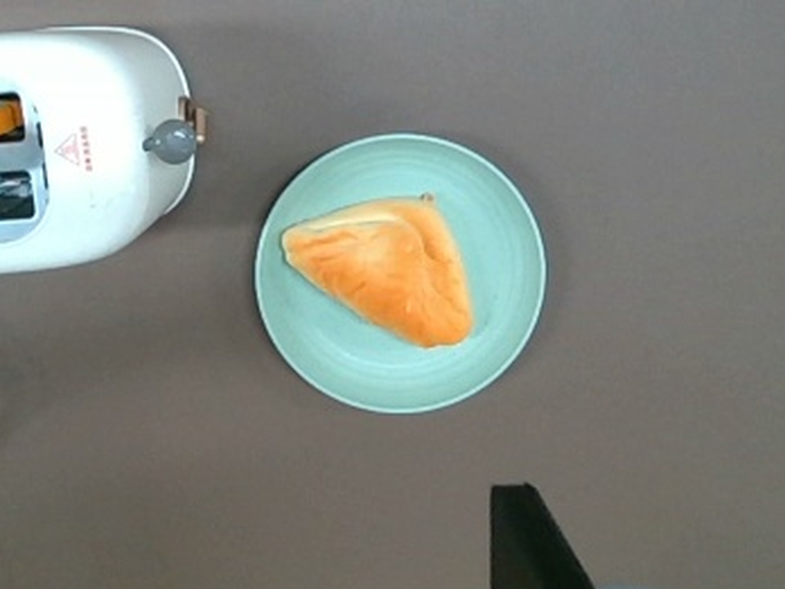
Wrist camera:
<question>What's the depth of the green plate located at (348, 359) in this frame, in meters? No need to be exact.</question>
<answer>0.63</answer>
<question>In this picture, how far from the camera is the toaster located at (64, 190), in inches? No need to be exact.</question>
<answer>18</answer>
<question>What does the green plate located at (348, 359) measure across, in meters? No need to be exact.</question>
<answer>0.20</answer>
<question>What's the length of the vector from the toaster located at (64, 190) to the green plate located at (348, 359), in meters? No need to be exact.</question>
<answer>0.26</answer>
